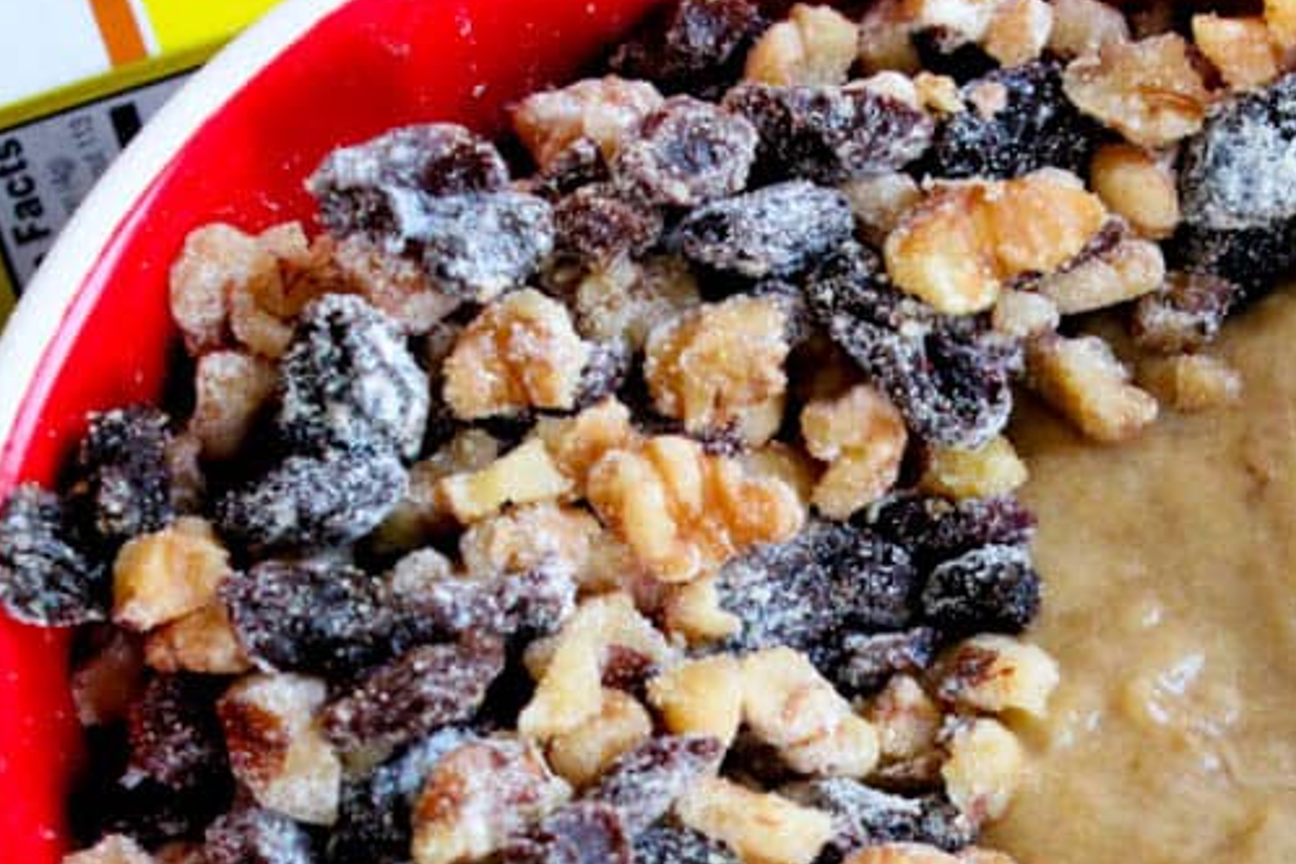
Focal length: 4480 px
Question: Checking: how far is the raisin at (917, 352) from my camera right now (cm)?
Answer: around 37.5 centimeters

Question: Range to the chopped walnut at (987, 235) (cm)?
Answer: around 37.6 centimeters

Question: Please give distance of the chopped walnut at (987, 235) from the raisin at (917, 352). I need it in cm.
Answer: around 1.2 centimeters

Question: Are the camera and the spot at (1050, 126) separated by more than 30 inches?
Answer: no

